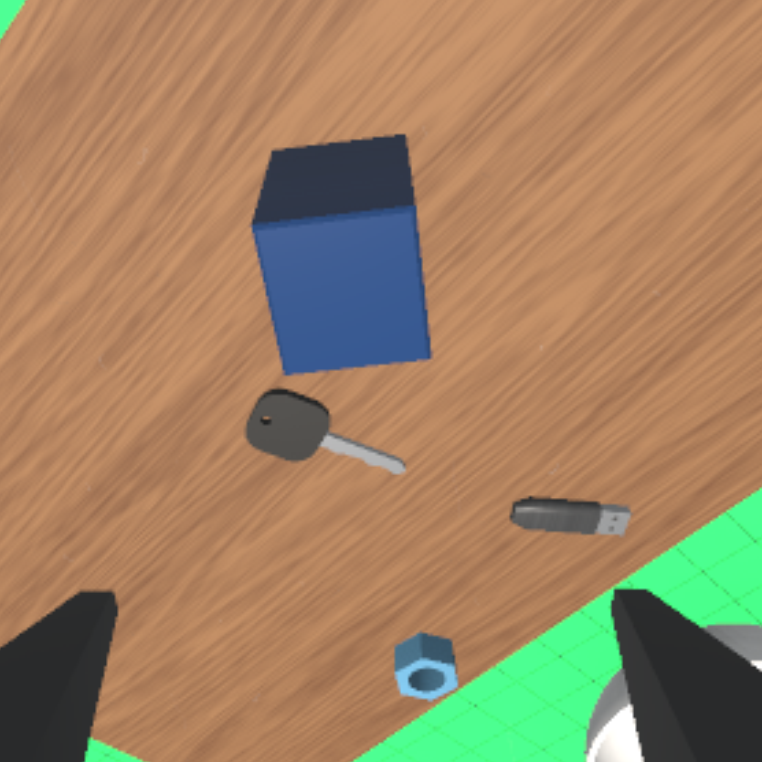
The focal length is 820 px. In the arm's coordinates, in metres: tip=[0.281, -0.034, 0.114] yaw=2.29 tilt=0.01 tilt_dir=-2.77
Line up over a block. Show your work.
Block: at (343, 256)
Spot straight below the gripper: (364, 307)
Error right in the image ≈ -0.005 m
Error up in the image ≈ 0.015 m
Image right, in the arm's axes = (cos(yaw), sin(yaw)) = (cos(2.29), sin(2.29)) = (-0.659, 0.752)
Image up, in the arm's axes = (-sin(yaw), cos(yaw)) = (-0.752, -0.659)
Move = error right * image right + error up * image up = -0.005 * (-0.659, 0.752) + 0.015 * (-0.752, -0.659) = (-0.008, -0.014) m
Goal = tip + move = (0.281, -0.034) + (-0.008, -0.014) = (0.273, -0.048) m
Length of the move = sqrt((-0.008)^2 + (-0.014)^2) = 0.016 m
Lined up before moving (within 0.02 m)? 0.016 < 0.02, so yes
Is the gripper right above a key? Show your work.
Key: at (305, 431)
Spot straight below the gripper: (364, 307)
Error right in the image ≈ -0.020 m
Error up in the image ≈ -0.082 m
Image right, in the arm's axes = (cos(yaw), sin(yaw)) = (cos(2.29), sin(2.29)) = (-0.659, 0.752)
Image up, in the arm's axes = (-sin(yaw), cos(yaw)) = (-0.752, -0.659)
Move = error right * image right + error up * image up = -0.020 * (-0.659, 0.752) + (-0.082) * (-0.752, -0.659) = (0.075, 0.039) m
Goal = tip + move = (0.281, -0.034) + (0.075, 0.039) = (0.356, 0.005) m
Length of the move = sqrt(0.075^2 + 0.039^2) = 0.085 m
Lined up (within 0.02 m)? 0.085 >= 0.02, so no
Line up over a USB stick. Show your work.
USB stick: at (571, 516)
Spot straight below the gripper: (364, 307)
Error right in the image ≈ 0.081 m
Error up in the image ≈ -0.121 m
Image right, in the arm's axes = (cos(yaw), sin(yaw)) = (cos(2.29), sin(2.29)) = (-0.659, 0.752)
Image up, in the arm's axes = (-sin(yaw), cos(yaw)) = (-0.752, -0.659)
Move = error right * image right + error up * image up = 0.081 * (-0.659, 0.752) + (-0.121) * (-0.752, -0.659) = (0.038, 0.141) m
Goal = tip + move = (0.281, -0.034) + (0.038, 0.141) = (0.319, 0.107) m
Length of the move = sqrt(0.038^2 + 0.141^2) = 0.146 m
Lined up before moving (within 0.02 m)? 0.146 >= 0.02, so no
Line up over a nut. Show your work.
Nut: at (426, 656)
Spot straight below the gripper: (364, 307)
Error right in the image ≈ 0.028 m
Error up in the image ≈ -0.197 m
Image right, in the arm's axes = (cos(yaw), sin(yaw)) = (cos(2.29), sin(2.29)) = (-0.659, 0.752)
Image up, in the arm's axes = (-sin(yaw), cos(yaw)) = (-0.752, -0.659)
Move = error right * image right + error up * image up = 0.028 * (-0.659, 0.752) + (-0.197) * (-0.752, -0.659) = (0.130, 0.151) m
Goal = tip + move = (0.281, -0.034) + (0.130, 0.151) = (0.411, 0.117) m
Length of the move = sqrt(0.130^2 + 0.151^2) = 0.199 m
Lined up before moving (within 0.02 m)? 0.199 >= 0.02, so no
